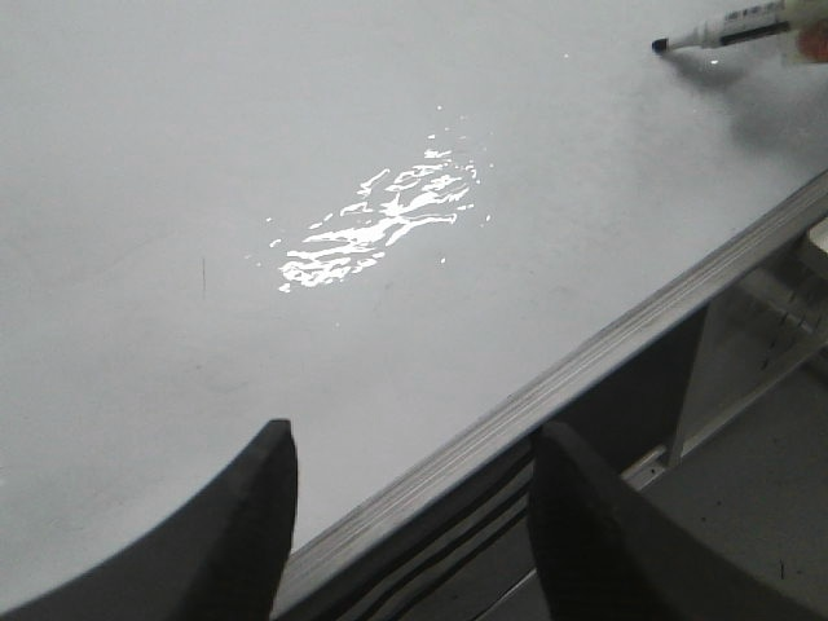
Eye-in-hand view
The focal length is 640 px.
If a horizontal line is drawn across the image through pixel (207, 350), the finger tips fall below it.
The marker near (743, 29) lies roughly 0.281 m from the fingertips.
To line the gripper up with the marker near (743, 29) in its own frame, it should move 0.155 m to the right and 0.078 m up.
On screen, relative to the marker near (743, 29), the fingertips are lower.
